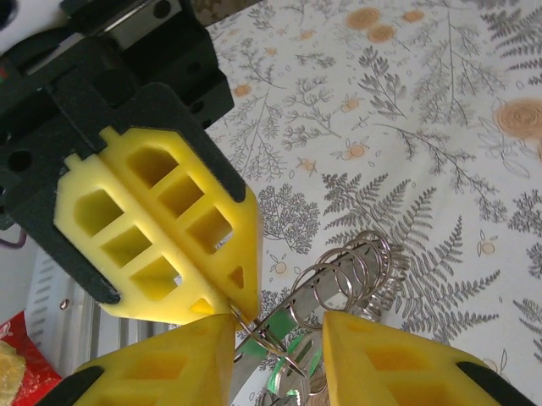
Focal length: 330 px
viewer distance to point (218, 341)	7 centimetres
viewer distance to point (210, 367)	7 centimetres
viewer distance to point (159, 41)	11 centimetres
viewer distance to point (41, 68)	9 centimetres
